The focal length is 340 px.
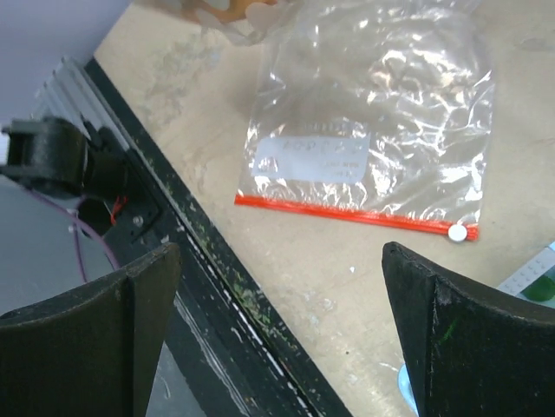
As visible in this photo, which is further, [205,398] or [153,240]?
[153,240]

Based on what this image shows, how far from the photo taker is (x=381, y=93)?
0.373m

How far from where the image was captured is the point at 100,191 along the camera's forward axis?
463mm

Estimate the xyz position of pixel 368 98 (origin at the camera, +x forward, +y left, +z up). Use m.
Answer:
(0.378, -0.094, 0.127)

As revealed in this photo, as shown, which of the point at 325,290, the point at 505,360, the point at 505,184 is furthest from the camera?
the point at 325,290

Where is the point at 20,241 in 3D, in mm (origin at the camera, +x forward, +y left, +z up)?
(594, 465, -51)

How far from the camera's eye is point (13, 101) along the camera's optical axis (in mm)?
622

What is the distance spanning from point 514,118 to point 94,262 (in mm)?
561

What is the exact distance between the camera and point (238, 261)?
0.417 m

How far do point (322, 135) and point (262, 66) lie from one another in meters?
0.134

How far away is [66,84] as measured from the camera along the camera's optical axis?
2.016 feet

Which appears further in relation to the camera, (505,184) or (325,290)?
(325,290)

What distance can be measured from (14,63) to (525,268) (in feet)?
2.543

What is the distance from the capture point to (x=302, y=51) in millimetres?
422

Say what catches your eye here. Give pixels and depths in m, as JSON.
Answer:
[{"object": "white slider", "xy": [457, 232], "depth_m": 0.318}, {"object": "red-orange zipper", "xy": [348, 212], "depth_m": 0.368}]

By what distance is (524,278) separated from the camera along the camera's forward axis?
227mm

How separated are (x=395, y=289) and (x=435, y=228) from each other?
0.222 meters

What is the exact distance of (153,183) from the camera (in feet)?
1.604
